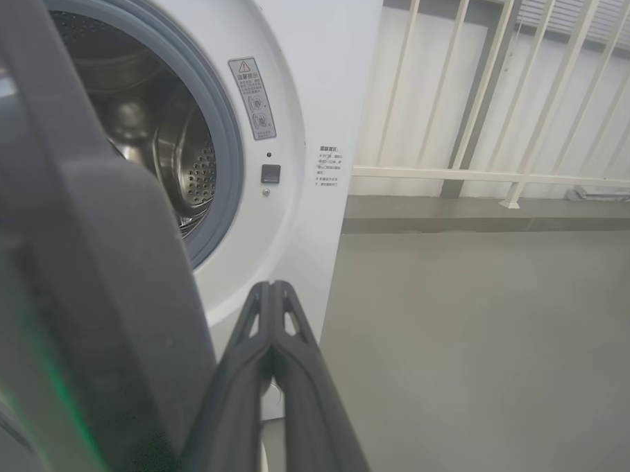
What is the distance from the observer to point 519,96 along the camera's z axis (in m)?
1.29

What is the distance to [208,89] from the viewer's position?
31.3cm

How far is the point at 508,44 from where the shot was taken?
1.21 meters

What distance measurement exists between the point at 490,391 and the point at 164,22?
2.670 feet

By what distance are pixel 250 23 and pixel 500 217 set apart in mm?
1352

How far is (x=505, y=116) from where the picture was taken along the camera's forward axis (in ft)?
4.45

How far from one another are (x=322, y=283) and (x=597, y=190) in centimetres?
171.4

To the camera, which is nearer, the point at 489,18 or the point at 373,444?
the point at 373,444

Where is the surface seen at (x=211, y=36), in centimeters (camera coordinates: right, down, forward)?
(-9.2, -17.8, 29.2)

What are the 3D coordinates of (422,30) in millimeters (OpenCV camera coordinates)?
(358, -686, 1156)

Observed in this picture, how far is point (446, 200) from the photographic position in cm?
149.3

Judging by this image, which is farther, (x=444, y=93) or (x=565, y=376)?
(x=444, y=93)

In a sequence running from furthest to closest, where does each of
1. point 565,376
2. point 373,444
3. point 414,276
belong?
1. point 414,276
2. point 565,376
3. point 373,444

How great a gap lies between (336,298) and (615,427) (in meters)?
0.59

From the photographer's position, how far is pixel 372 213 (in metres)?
1.31

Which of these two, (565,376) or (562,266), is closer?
(565,376)

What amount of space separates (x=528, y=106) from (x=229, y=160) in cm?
140.2

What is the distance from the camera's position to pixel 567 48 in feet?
4.03

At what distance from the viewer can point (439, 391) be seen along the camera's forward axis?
699mm

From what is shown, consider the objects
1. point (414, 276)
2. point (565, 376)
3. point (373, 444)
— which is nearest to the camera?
point (373, 444)

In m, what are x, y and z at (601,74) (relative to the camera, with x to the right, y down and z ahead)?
(1.067, -0.603, 1.323)

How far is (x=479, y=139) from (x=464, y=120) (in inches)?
3.69

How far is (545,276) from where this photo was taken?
45.03 inches
